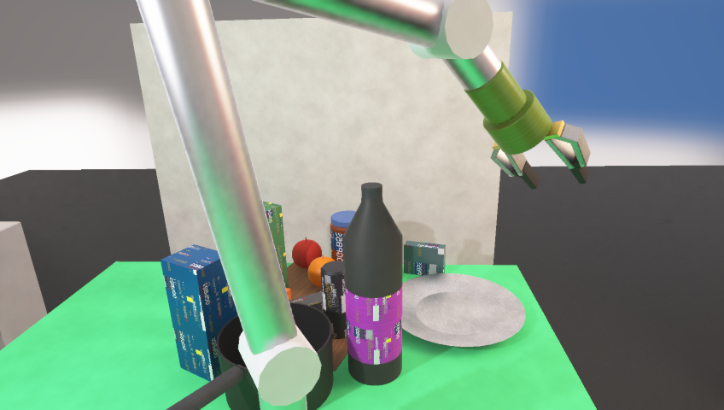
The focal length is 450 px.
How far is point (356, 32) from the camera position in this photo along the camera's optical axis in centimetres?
119.4

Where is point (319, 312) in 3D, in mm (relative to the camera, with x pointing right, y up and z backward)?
(-68, -172, -730)

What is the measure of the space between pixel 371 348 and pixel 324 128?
0.75m

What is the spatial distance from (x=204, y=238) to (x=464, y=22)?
1.17m

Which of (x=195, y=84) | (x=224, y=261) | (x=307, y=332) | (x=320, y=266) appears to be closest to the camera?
(x=195, y=84)

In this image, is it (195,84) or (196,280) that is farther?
(196,280)

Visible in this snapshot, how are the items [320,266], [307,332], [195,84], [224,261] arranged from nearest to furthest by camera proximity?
[195,84] < [224,261] < [307,332] < [320,266]

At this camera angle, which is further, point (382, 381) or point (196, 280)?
point (382, 381)

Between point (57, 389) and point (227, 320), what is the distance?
285 mm

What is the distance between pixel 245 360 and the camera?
46.6 centimetres

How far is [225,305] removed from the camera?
0.71m

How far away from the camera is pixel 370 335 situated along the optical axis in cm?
67.4

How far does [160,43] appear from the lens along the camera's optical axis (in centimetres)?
33.0

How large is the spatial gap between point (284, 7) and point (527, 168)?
0.40 metres

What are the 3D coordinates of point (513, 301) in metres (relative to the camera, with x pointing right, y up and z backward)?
(0.298, -0.189, -0.893)

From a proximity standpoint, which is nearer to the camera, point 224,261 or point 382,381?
point 224,261

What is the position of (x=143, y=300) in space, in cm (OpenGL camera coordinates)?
(-46.4, -20.2, -96.4)

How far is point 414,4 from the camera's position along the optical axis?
0.44m

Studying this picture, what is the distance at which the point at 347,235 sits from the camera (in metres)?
0.65

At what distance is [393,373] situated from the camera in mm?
708

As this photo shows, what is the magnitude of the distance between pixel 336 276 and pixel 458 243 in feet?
2.26

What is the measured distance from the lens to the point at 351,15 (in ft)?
1.34

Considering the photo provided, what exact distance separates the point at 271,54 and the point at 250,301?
37.83 inches
